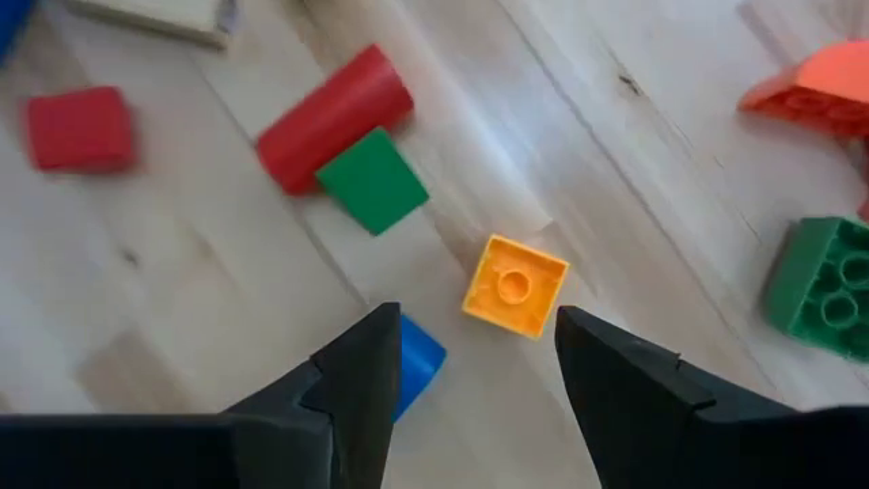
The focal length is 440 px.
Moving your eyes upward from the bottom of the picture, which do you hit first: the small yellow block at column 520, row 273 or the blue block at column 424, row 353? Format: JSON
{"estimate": "the blue block"}
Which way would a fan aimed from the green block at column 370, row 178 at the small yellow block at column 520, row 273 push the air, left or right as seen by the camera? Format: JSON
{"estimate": "right"}
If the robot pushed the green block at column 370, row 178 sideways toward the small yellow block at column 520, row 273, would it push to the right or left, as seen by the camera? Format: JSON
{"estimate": "right"}
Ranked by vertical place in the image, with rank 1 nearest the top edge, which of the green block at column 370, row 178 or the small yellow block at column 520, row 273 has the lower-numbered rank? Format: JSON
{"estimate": "the green block"}
